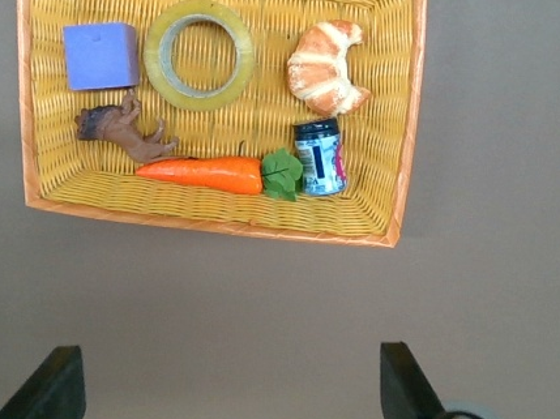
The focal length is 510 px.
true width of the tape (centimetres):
11.0
